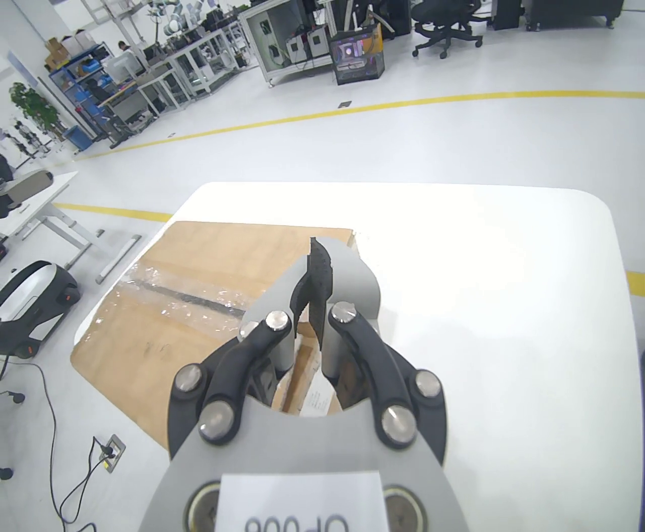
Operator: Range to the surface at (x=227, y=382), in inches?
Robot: About 2.6 inches from the camera.
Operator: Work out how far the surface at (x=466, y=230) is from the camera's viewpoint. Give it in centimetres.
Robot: It's 39.5 centimetres away.
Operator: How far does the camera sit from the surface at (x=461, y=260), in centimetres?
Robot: 37.0 centimetres, roughly.
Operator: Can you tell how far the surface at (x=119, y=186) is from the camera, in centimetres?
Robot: 289.7 centimetres from the camera.
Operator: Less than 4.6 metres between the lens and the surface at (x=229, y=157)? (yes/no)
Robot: Yes.
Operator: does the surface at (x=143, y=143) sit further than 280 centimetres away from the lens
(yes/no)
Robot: Yes.
